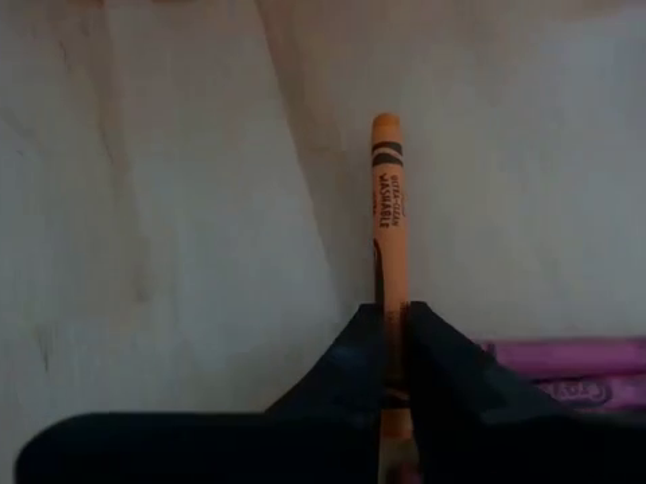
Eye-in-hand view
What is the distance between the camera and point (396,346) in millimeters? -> 93
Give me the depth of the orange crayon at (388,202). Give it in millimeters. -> 110
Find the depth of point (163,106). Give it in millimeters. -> 130
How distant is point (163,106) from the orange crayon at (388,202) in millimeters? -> 72
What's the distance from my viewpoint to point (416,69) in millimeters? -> 137
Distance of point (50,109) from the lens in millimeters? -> 129
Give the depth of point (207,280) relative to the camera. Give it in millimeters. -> 116
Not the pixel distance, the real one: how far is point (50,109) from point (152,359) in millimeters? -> 79
